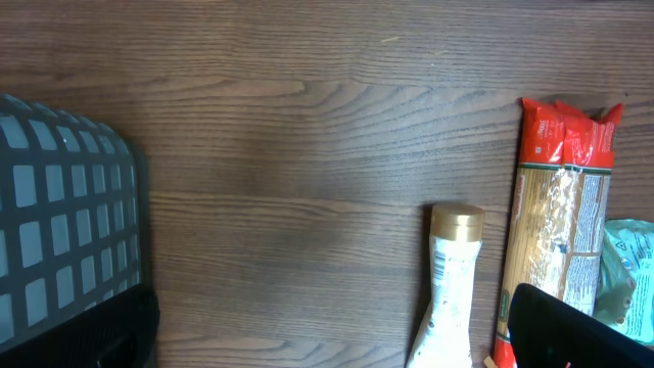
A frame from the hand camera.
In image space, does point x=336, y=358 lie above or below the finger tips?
below
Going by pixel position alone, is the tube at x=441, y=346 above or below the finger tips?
below
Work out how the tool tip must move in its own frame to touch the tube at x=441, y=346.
right 111 millimetres, down 211 millimetres, forward 149 millimetres
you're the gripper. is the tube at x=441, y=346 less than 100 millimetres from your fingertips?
no
